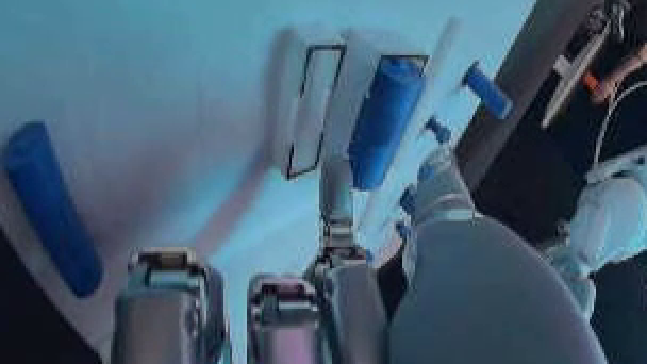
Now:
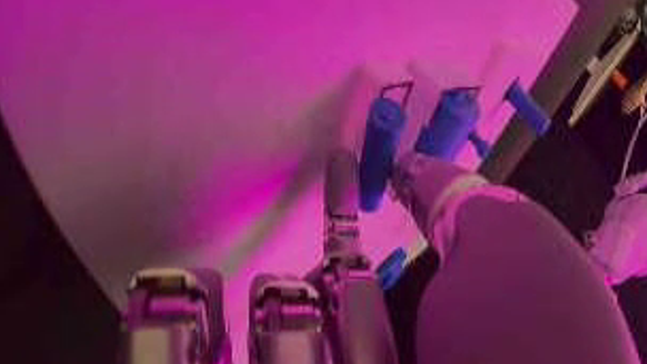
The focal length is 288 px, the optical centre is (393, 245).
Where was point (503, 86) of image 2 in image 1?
[460, 67]
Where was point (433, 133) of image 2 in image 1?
[375, 102]
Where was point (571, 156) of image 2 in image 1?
[544, 157]
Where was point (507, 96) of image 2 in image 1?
[466, 80]
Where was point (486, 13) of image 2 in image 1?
out of view
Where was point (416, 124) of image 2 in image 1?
[356, 95]
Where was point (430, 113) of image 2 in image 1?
[370, 82]
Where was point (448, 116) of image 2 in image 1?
[389, 83]
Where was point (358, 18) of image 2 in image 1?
out of view
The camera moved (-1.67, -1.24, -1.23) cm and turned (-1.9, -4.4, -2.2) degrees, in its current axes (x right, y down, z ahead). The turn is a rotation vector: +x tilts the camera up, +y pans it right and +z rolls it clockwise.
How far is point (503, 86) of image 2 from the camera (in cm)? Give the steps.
Same point in image 1: (460, 67)
Lens distortion: too large to triangulate
Depth ≈ 22.6 cm
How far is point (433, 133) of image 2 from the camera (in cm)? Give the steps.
Same point in image 1: (375, 102)
Lens distortion: too large to triangulate
Depth ≈ 13.7 cm
